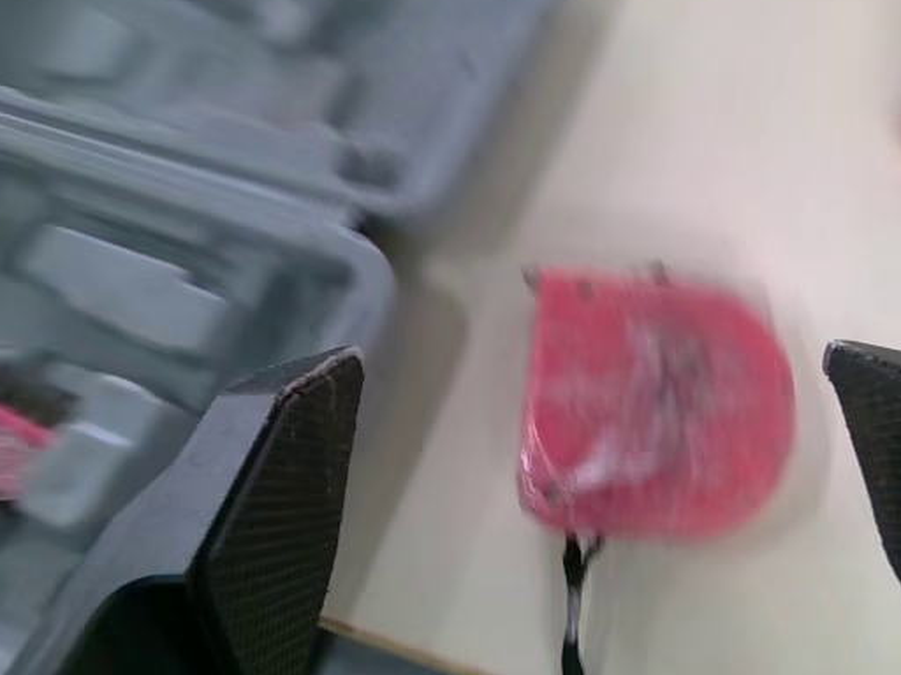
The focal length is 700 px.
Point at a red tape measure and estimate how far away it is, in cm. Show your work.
Location: (667, 406)
Opposite edges: (525, 400), (794, 412)
Size in pixels = sqrt((794 - 525)^2 + (412 - 400)^2) = 269 px
Physical size: about 5.8 cm
Depth = focal length * physical size / size in pixels = 700 * 5.8 / 269 = 15.1 cm
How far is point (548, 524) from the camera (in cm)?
14.3
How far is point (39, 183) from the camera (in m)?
0.202
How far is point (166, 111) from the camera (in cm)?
21.0
